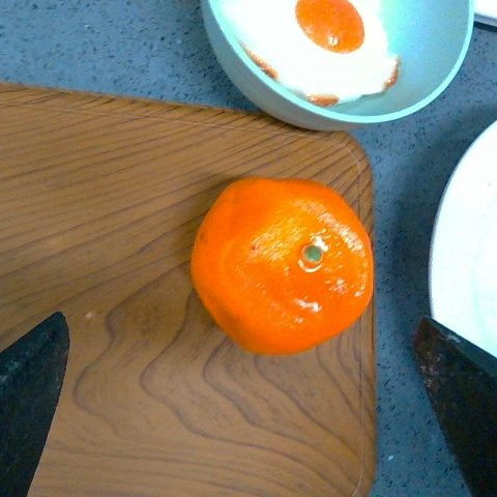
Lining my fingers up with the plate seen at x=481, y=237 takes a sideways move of 14.7 cm to the right.
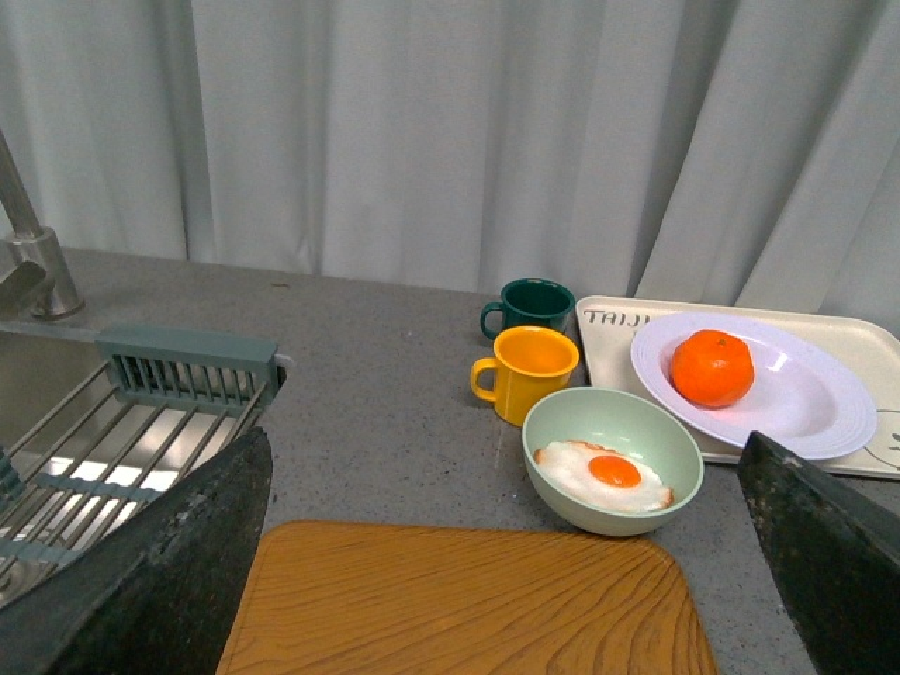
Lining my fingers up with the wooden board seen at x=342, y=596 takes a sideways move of 7.7 cm to the left.
